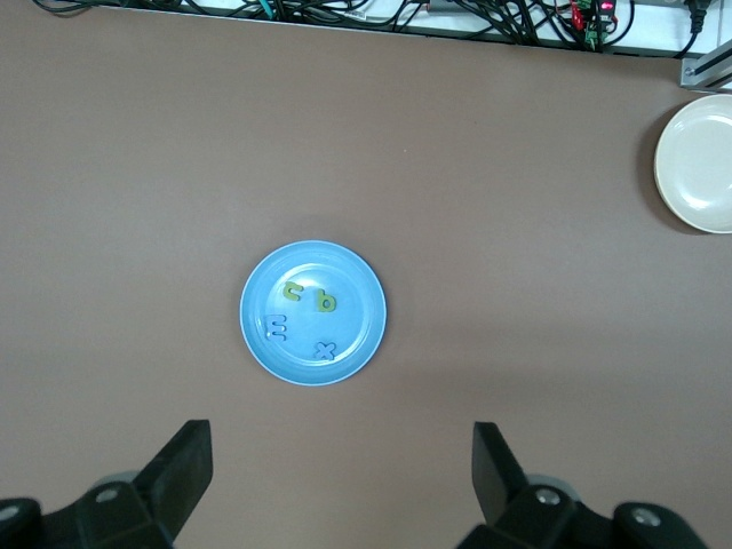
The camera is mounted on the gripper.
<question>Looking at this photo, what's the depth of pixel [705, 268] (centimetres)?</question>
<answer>65.6 centimetres</answer>
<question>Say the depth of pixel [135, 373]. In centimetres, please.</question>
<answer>62.1 centimetres</answer>
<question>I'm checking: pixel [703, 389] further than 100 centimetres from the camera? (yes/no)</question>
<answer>no</answer>
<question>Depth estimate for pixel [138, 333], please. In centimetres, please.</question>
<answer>62.1 centimetres</answer>
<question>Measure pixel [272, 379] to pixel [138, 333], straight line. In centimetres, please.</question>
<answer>19.9 centimetres</answer>
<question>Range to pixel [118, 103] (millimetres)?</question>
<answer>618 millimetres</answer>
